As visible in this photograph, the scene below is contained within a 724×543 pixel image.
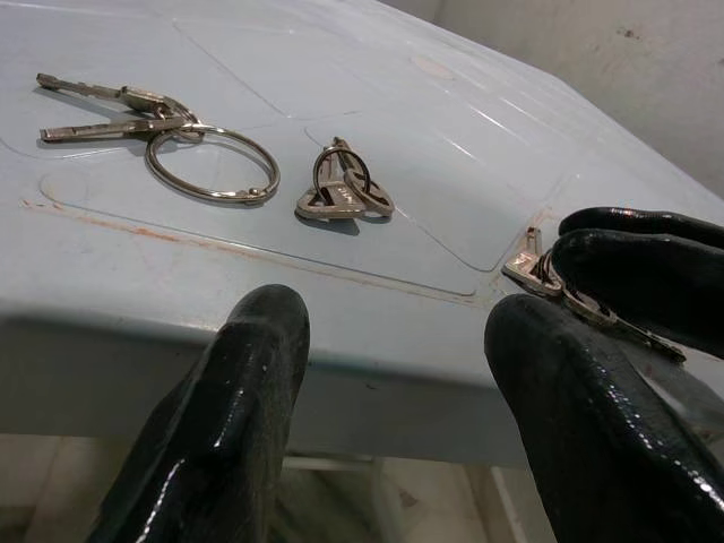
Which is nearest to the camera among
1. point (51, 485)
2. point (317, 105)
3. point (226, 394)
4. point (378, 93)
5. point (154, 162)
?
point (226, 394)

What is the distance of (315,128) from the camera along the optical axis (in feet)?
0.686

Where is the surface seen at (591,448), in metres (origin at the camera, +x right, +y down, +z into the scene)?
(0.031, 0.025, 0.063)

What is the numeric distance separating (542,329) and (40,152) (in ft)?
0.441

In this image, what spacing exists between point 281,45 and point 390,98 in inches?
3.14

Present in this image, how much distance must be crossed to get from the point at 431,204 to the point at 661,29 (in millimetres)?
878

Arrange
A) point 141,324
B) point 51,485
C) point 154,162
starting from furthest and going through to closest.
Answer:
point 51,485, point 154,162, point 141,324

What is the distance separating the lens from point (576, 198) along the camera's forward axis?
286mm

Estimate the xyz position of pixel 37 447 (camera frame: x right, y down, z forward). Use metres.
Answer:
(-0.586, 0.311, 0.795)

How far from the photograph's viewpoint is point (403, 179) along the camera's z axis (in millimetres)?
205

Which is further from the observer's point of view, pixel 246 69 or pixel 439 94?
pixel 439 94

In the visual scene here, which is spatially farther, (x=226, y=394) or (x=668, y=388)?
(x=668, y=388)

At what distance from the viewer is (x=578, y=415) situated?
6.6 cm

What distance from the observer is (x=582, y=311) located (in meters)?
0.165

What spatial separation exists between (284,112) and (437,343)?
0.137 m

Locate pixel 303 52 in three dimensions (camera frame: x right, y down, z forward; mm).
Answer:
(-45, -147, 306)

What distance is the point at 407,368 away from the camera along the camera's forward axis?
114 millimetres

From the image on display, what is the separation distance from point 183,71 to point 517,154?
216mm

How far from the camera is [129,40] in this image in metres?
0.208

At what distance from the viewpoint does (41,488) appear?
769 millimetres

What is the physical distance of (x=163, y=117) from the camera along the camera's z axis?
157 mm
